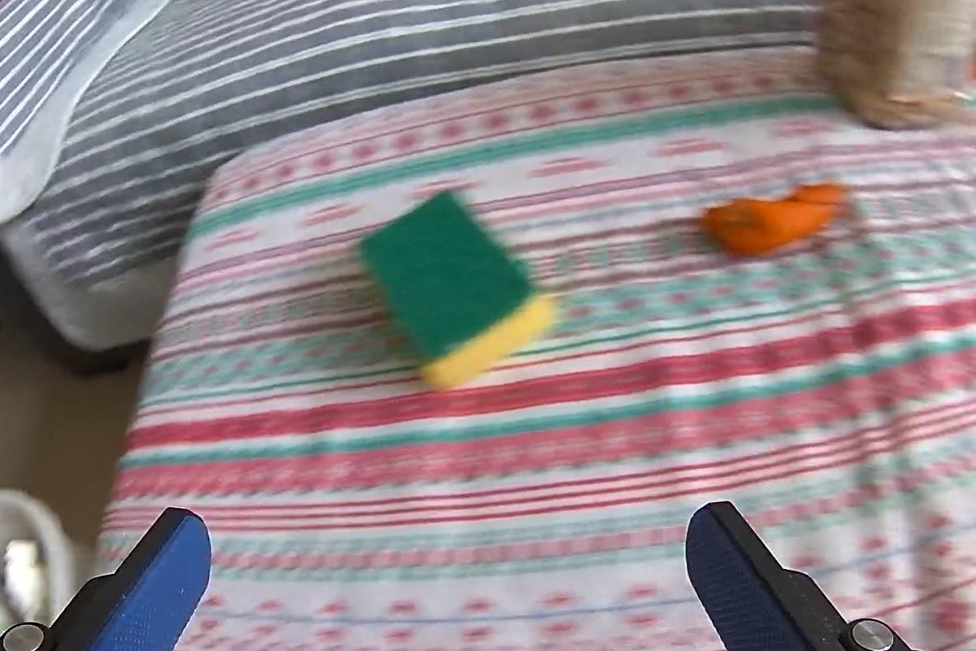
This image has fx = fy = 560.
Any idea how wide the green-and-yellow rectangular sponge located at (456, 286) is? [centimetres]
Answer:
5.6cm.
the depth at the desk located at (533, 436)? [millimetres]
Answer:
214mm.
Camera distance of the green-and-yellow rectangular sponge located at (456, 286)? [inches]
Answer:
9.1in.
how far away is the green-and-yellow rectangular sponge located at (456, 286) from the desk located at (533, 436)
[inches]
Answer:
2.7in.
